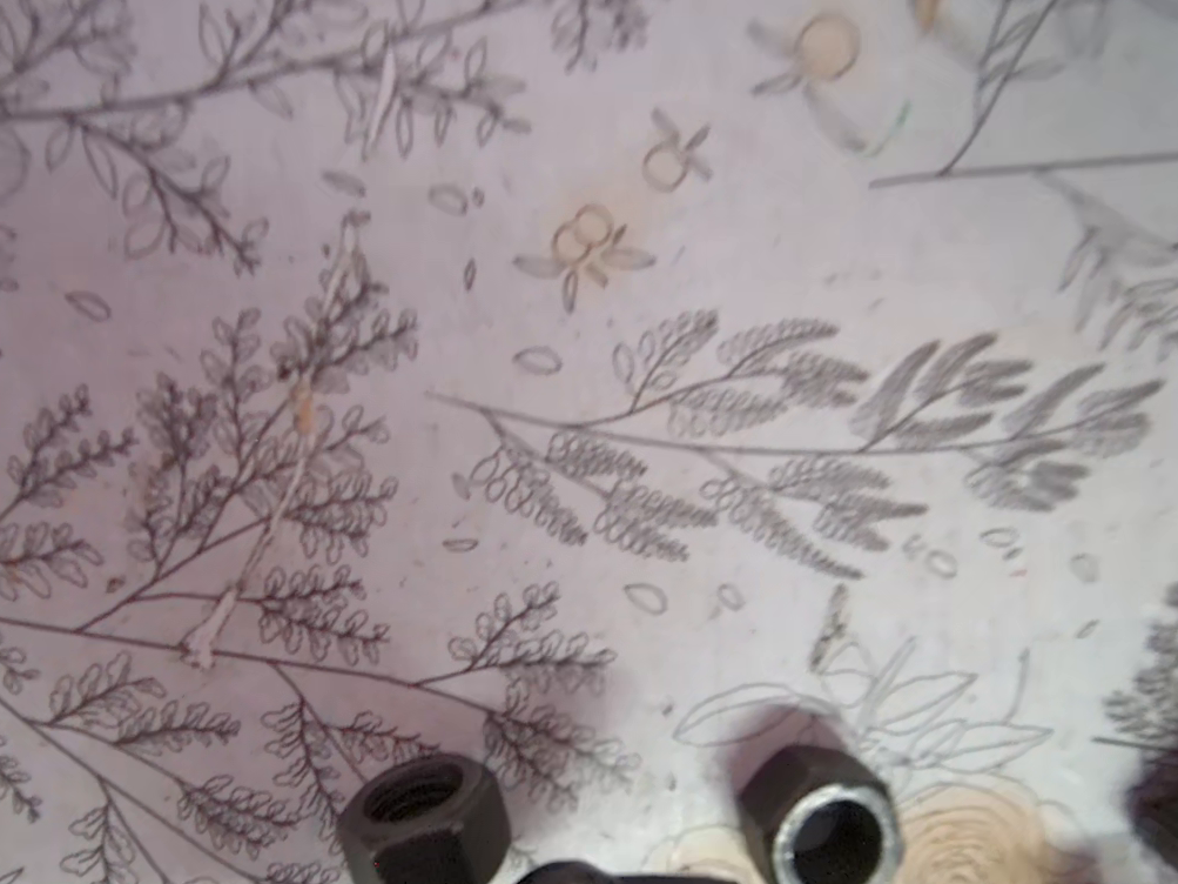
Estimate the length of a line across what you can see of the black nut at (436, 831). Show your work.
Real span: about 2.2 cm
Endpoints: (346, 862), (506, 809)
Span in the image = sqrt((506 - 346)^2 + (862 - 809)^2) = 169 px
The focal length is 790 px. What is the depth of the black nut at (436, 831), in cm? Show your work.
Distance from the camera = focal length * real span / span in the image = 790 * 2.2 / 169 = 10.3 cm
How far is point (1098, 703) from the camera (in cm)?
13.2
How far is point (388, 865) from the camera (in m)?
0.10
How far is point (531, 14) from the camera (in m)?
0.11
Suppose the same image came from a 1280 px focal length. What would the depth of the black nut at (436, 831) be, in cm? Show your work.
Distance from the camera = focal length * real span / span in the image = 1280 * 2.2 / 169 = 16.7 cm
